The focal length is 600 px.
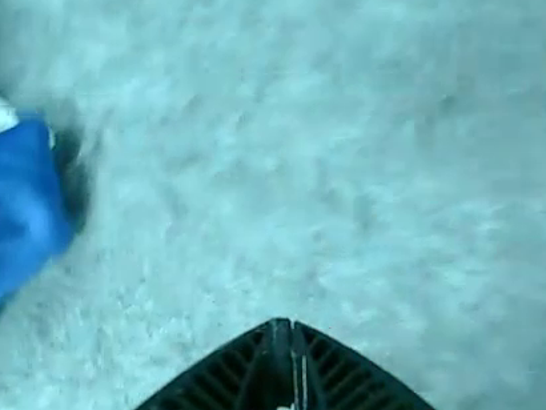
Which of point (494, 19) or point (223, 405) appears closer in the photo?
point (223, 405)

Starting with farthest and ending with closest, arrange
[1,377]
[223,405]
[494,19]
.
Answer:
[1,377]
[494,19]
[223,405]

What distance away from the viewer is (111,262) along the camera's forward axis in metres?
0.197

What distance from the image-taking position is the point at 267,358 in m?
0.116

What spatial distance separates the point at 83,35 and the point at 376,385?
134 mm

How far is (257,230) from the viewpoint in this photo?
0.192m

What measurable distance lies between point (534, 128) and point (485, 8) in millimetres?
38

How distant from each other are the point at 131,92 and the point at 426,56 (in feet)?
0.289

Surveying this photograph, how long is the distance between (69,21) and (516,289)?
158mm

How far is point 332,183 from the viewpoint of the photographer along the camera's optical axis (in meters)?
0.187

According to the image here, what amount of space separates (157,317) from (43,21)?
95 millimetres

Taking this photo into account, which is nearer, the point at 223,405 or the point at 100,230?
the point at 223,405

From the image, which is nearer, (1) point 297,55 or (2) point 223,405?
(2) point 223,405

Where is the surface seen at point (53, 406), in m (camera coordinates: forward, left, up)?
(0.210, 0.075, -0.069)

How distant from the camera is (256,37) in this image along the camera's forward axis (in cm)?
18.0

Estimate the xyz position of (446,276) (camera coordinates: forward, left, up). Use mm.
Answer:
(191, -56, -23)

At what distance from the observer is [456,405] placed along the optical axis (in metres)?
0.200

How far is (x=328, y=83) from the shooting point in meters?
0.181

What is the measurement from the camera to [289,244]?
0.630 ft

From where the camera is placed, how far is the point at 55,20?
183mm

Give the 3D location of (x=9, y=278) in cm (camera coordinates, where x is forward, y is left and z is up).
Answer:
(17.8, 7.5, -2.1)

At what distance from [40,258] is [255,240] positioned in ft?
0.206

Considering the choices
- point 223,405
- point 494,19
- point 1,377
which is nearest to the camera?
point 223,405
